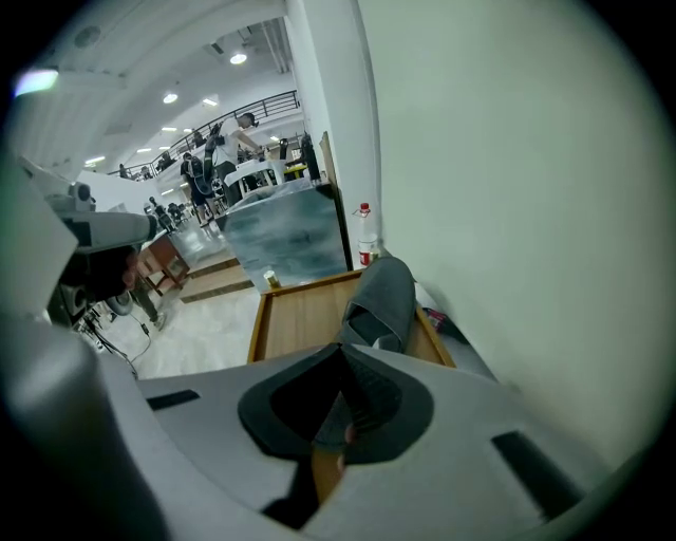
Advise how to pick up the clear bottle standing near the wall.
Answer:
Grip its body gently, keeping it upright.
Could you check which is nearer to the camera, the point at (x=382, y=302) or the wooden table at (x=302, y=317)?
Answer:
Looks like the point at (x=382, y=302).
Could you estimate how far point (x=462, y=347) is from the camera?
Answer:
Roughly 37.8 centimeters from the viewpoint.
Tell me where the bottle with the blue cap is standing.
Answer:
The bottle's cap is red, not blue, and it stands by the wall just beyond the wooden tray.
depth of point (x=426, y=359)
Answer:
The depth is 18.9 centimeters.
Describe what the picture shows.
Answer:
A fisheye view from a gripper shows a grey, slipper-like object on a wooden tray beside a pale wall, with a bottle nearby and people in a large bright hall behind.
